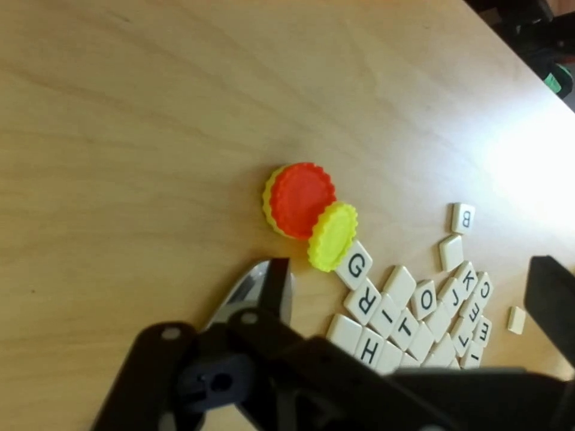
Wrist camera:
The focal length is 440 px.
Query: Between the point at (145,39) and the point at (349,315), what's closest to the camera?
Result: point at (145,39)
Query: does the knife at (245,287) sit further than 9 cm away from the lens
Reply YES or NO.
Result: YES.
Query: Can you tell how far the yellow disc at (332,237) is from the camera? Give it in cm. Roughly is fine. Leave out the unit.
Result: 18
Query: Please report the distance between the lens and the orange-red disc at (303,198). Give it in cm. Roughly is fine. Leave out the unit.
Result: 18
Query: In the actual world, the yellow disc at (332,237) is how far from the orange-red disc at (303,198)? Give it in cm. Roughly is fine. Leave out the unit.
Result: 2
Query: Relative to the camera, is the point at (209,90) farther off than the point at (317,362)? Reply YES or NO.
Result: YES.
